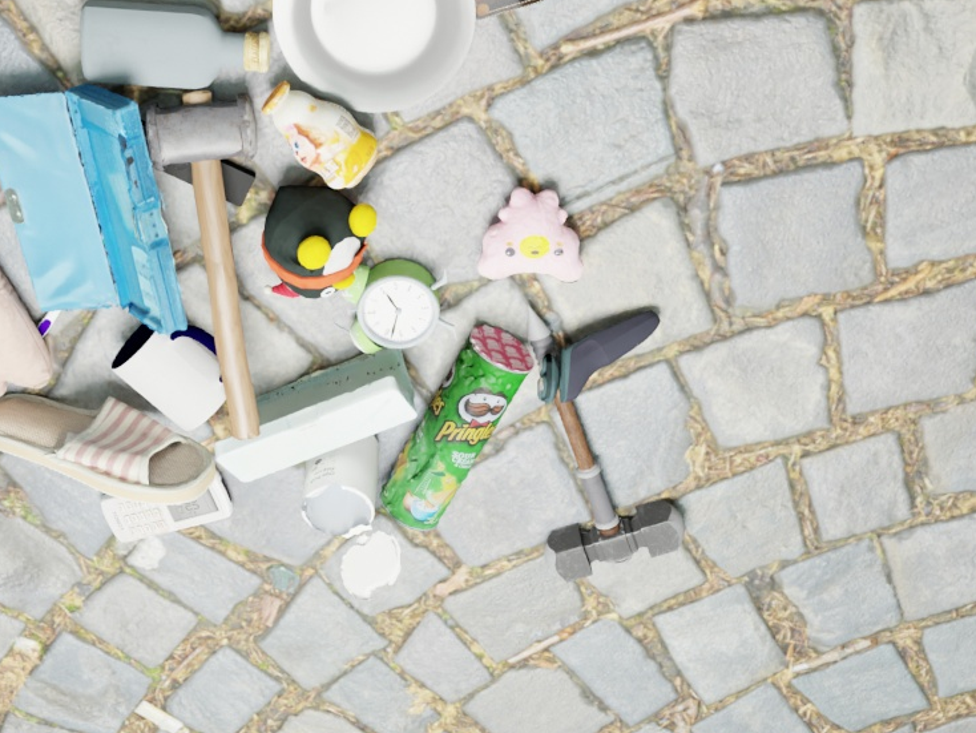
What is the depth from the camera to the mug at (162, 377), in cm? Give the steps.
Edges: (133, 331), (222, 406)
True size across the line of sight ≈ 11.4 cm
Apparent size = √((222 - 133)² + (406 - 331)²) = 116 px
Focal length ≈ 1220 px
Depth = focal length × true size / apparent size = 1220 × 11.4 / 116 = 119.9 cm
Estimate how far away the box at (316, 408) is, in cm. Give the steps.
Edges: (215, 453), (410, 379)
True size across the line of sight ≈ 21.0 cm
Apparent size = √((410 - 215)² + (453 - 379)²) = 209 px
Depth = focal length × true size / apparent size = 1220 × 21.0 / 209 = 122.6 cm
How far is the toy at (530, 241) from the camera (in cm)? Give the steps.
Edges: (477, 265), (582, 265)
True size across the line of sight ≈ 10.0 cm
Apparent size = 582 - 477 = 105 px
Depth = focal length × true size / apparent size = 1220 × 10.0 / 105 = 116.2 cm
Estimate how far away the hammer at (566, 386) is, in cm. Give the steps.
Edges: (592, 324), (620, 561)
True size across the line of sight ≈ 24.8 cm
Apparent size = √((620 - 592)² + (561 - 324)²) = 239 px
Depth = focal length × true size / apparent size = 1220 × 24.8 / 239 = 126.6 cm
